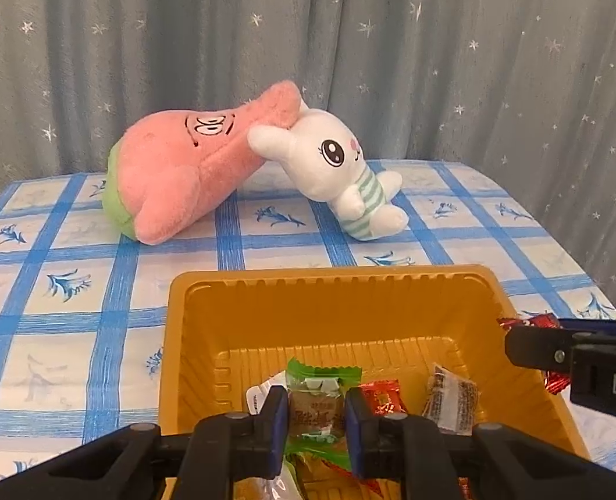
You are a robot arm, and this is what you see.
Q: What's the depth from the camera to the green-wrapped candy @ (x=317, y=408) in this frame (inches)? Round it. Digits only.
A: 6
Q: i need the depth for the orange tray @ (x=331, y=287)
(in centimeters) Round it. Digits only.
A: 34
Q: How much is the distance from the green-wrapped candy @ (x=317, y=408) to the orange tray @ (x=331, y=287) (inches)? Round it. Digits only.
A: 8
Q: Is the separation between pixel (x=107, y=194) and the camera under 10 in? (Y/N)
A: N
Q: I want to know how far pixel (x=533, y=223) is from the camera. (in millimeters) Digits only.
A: 586
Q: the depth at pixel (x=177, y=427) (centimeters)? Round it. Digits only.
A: 23
